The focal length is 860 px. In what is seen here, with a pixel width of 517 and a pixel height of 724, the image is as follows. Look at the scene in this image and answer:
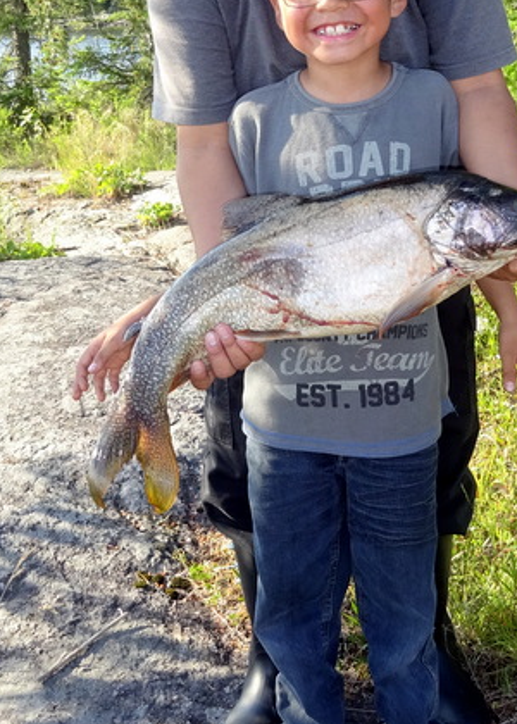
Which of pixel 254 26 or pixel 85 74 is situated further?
pixel 85 74

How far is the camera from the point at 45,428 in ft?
13.1

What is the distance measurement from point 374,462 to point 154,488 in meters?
0.56

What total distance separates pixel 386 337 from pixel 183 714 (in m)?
1.32

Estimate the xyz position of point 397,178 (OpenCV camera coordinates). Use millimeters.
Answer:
(302, -399, 1825)

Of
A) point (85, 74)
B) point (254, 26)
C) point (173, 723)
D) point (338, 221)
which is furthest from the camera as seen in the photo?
point (85, 74)

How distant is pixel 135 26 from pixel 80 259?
8.76 metres

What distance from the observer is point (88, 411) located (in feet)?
13.5

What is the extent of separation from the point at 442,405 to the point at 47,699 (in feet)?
4.78

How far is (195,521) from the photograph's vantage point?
3.48 meters

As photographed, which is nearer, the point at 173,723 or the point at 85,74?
the point at 173,723

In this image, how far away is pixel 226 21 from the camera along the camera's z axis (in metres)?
2.27

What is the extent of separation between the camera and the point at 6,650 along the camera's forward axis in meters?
2.90

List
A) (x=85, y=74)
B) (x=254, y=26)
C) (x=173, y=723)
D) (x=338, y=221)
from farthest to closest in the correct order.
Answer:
(x=85, y=74), (x=173, y=723), (x=254, y=26), (x=338, y=221)

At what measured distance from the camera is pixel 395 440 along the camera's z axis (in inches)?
81.9

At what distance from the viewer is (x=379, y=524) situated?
2147 mm

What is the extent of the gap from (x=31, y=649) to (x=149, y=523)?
69cm

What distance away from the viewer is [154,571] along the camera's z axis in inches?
127

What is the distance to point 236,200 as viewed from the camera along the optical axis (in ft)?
6.80

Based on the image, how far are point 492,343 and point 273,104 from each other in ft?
8.64

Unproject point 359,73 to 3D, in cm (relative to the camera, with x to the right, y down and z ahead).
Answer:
(24, -70, 200)

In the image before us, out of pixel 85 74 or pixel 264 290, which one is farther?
pixel 85 74

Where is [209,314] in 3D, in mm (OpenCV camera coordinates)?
(-114, -114, 2023)
